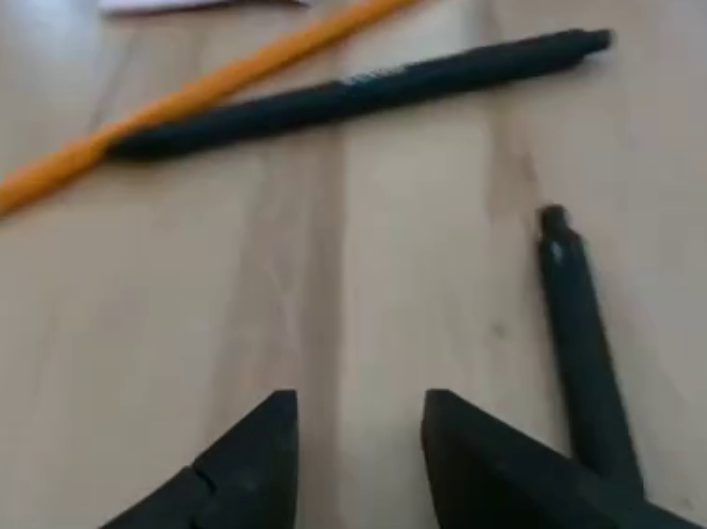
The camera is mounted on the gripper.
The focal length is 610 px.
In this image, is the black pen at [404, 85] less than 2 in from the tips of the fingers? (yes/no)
no
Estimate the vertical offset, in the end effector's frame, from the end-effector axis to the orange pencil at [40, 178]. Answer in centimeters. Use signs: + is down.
-3.4
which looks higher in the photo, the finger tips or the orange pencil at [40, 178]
the orange pencil at [40, 178]
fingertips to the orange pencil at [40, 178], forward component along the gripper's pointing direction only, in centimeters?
5.7
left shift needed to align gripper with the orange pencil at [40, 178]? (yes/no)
yes
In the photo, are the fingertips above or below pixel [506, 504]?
above
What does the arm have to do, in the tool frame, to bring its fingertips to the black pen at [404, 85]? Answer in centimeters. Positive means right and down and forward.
1.6, -5.6, 7.4
